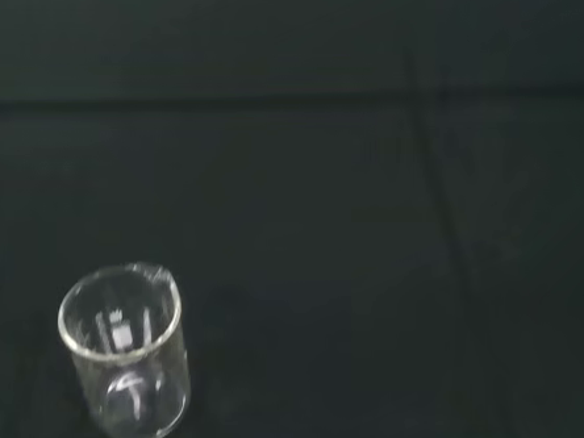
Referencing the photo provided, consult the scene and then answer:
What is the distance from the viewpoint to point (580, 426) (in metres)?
0.508

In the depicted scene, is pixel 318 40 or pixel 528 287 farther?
pixel 318 40

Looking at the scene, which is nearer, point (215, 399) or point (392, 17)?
point (215, 399)

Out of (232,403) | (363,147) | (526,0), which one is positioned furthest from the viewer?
(526,0)

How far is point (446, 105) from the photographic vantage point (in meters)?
0.724

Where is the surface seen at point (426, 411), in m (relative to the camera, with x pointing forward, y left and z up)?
(0.511, -0.084, -0.121)

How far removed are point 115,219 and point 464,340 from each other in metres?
0.273

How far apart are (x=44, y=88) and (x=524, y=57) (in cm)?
45.2

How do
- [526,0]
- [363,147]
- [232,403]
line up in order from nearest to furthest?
[232,403]
[363,147]
[526,0]

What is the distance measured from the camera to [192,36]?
0.790 metres

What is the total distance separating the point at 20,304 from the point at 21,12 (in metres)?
0.379

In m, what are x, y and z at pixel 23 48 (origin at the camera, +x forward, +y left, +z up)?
(0.765, 0.258, 0.164)

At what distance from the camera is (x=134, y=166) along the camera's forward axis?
25.85 inches

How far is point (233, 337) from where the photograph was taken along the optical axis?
1.780ft

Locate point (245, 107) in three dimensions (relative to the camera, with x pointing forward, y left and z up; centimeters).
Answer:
(71.4, 4.2, 10.0)

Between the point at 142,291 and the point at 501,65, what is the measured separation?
45.9 centimetres

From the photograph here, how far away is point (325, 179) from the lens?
65.3 centimetres

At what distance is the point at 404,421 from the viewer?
1.658 feet

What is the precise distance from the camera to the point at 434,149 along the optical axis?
0.683m

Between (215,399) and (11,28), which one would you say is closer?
(215,399)

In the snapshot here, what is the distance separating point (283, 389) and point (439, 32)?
1.449 feet

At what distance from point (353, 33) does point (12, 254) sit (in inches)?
15.78

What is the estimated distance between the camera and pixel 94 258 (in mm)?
586
